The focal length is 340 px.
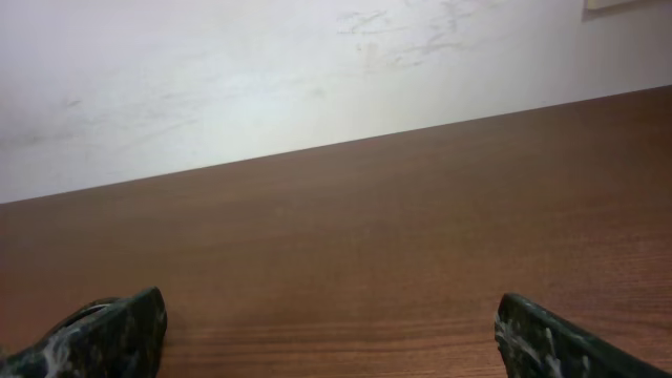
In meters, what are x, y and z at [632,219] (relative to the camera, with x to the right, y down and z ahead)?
(0.283, 0.031, 0.318)

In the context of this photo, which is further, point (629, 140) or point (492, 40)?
point (492, 40)

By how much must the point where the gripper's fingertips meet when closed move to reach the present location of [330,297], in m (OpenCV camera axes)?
(-0.002, 0.069, 0.226)

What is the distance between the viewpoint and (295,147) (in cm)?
63.9

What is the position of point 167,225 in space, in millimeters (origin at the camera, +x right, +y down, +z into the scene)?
(-250, 57, 512)

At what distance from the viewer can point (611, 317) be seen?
0.245 m

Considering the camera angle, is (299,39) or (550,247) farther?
(299,39)

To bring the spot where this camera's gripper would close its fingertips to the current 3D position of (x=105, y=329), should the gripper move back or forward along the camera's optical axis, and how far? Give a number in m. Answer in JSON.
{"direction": "back", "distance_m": 0.024}

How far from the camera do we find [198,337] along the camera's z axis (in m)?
0.315

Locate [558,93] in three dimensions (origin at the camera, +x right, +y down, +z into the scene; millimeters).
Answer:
(371, -154, 556)

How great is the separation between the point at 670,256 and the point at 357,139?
17.33 inches

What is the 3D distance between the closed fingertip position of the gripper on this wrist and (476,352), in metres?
0.202

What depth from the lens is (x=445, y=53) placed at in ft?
1.765

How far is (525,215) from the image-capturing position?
1.166 ft

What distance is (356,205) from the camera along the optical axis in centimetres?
44.3

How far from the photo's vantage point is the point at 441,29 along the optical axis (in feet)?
1.709

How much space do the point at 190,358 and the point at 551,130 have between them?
542 mm

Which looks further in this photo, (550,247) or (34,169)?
(34,169)

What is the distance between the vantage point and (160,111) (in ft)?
2.036

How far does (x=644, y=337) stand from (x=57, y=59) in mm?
840

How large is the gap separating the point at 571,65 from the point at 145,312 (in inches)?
25.85

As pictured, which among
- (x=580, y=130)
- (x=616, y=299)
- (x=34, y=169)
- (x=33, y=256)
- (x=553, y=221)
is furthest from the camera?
(x=34, y=169)

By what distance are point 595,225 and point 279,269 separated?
12.47 inches

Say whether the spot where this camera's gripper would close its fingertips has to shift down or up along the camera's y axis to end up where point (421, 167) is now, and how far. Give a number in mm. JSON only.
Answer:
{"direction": "up", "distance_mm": 64}

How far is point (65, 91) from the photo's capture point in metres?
0.613

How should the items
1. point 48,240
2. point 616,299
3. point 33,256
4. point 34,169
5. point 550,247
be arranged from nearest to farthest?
point 616,299
point 550,247
point 33,256
point 48,240
point 34,169

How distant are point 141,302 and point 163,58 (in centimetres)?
59.7
